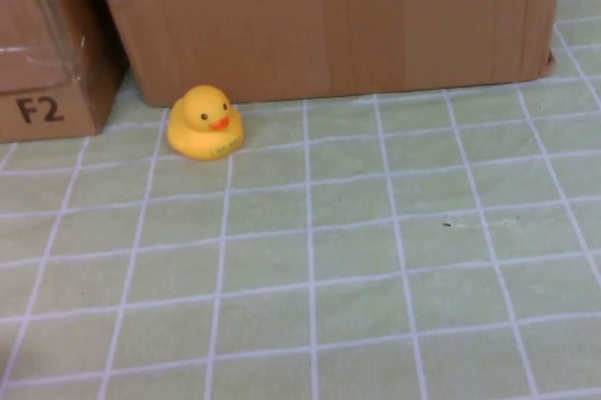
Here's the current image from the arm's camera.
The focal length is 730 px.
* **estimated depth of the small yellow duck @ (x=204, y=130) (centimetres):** 44
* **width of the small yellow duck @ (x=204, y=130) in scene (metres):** 0.05
